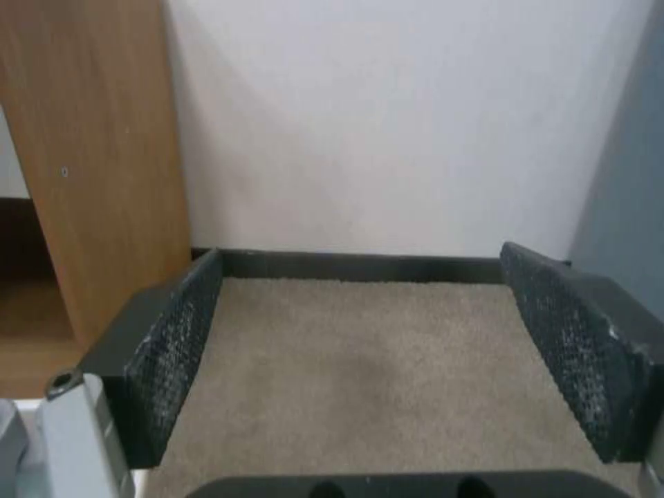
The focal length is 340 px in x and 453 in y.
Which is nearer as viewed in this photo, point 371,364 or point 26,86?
point 26,86

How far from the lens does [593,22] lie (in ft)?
1.917

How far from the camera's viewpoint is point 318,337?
0.626 m

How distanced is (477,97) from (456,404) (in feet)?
1.372

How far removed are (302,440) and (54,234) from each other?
0.352m

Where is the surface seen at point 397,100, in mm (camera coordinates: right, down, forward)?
(120, -204, 622)

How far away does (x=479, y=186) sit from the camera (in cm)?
69.6

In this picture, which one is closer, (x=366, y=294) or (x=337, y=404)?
(x=337, y=404)

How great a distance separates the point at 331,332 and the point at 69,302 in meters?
0.404

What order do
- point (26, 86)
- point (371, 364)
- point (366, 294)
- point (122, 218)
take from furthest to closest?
point (366, 294)
point (371, 364)
point (122, 218)
point (26, 86)

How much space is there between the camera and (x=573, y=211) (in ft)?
2.402

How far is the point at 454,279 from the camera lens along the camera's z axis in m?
0.768

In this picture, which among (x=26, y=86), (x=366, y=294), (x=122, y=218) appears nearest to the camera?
(x=26, y=86)

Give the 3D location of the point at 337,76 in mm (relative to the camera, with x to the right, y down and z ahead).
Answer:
(9, -230, 601)

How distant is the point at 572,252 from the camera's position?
0.745m

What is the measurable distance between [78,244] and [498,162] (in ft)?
2.307

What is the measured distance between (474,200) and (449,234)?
76 millimetres

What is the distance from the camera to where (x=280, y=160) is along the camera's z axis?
2.146ft

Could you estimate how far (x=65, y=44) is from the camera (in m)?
0.340

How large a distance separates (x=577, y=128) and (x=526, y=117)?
4.47 inches

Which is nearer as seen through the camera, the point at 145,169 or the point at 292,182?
the point at 145,169

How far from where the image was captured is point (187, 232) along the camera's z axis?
68.1 cm

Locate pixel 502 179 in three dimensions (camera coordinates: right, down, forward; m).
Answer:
(0.352, -0.105, 0.693)
